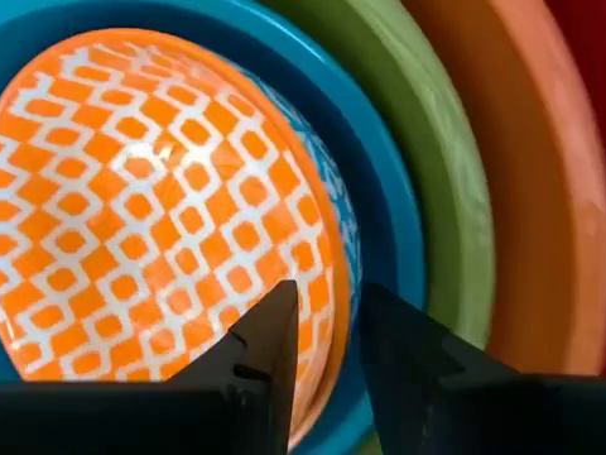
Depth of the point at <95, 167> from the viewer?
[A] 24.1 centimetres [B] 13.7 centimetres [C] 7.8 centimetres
B
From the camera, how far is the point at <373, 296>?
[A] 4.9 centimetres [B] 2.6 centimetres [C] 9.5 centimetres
C
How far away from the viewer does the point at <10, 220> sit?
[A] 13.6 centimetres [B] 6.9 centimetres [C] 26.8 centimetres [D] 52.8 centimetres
A
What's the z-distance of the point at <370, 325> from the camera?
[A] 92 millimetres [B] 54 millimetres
A
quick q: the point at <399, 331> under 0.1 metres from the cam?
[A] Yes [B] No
A
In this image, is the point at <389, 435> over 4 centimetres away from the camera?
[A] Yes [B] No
A
